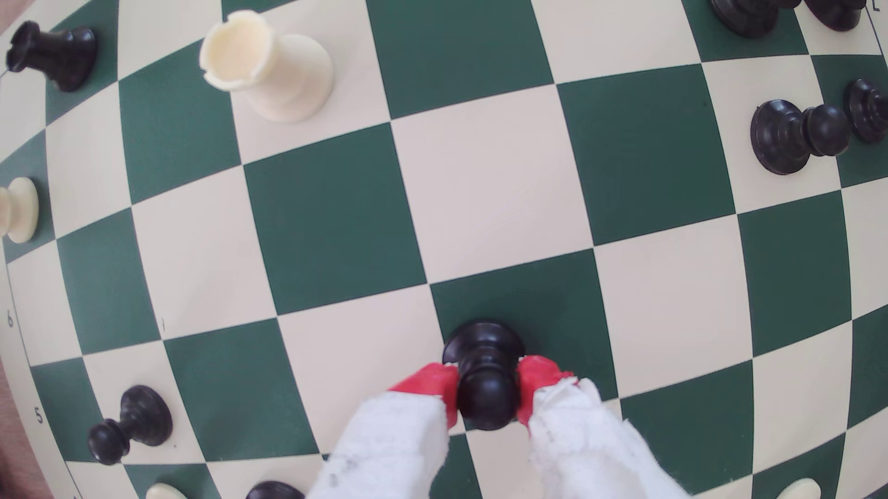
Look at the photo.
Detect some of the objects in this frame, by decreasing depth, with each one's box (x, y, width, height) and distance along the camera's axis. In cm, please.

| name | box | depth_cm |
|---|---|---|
| green white chessboard | [0, 0, 888, 499] | 13.0 |
| white chess pawn | [199, 10, 134, 112] | 10.4 |

